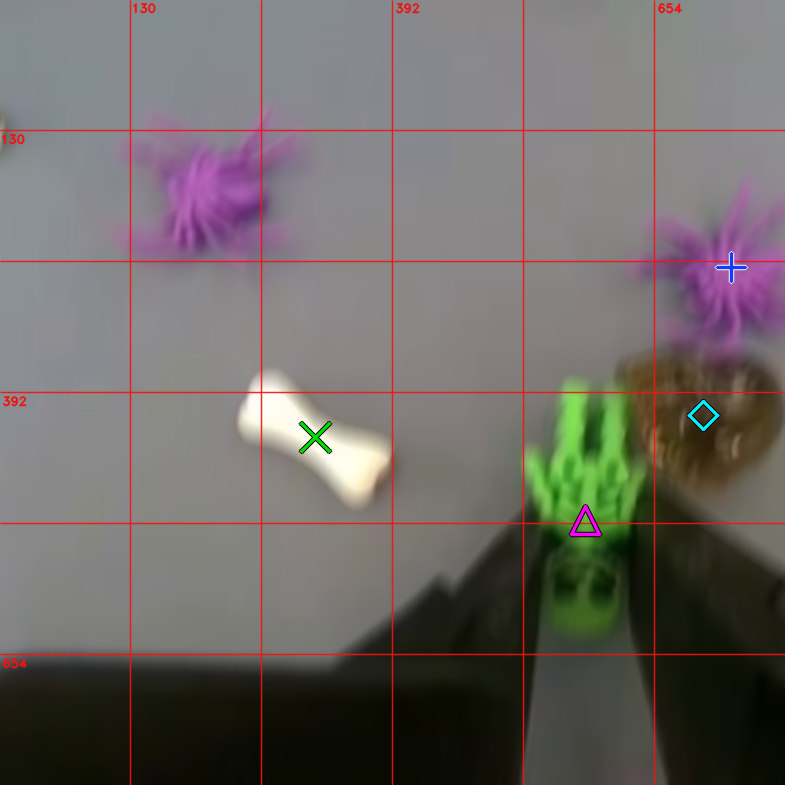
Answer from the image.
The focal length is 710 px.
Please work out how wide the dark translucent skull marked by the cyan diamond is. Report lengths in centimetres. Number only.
2.3

